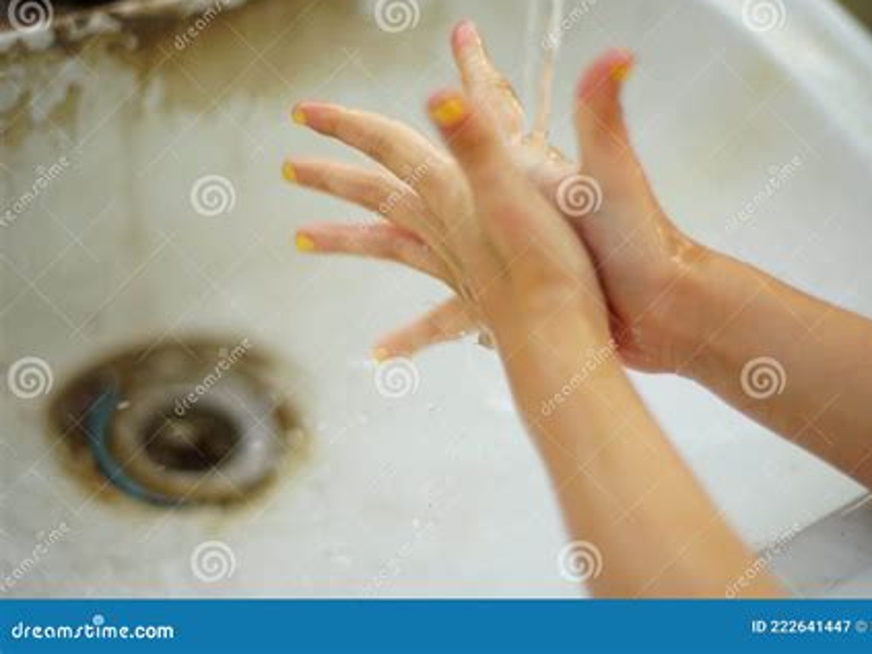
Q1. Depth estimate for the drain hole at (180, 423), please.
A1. 0.670 meters

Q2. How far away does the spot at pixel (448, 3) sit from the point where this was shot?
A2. 0.673 meters

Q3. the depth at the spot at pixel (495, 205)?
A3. 0.575 meters

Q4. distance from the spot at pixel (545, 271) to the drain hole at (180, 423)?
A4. 0.164 meters

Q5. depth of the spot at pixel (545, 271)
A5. 0.579 meters

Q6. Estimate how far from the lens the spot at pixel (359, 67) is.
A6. 0.671 meters

